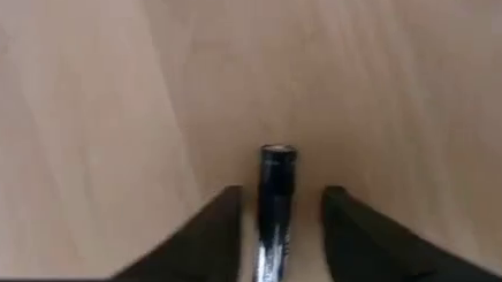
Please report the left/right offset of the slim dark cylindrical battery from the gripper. Left 0.6 centimeters.
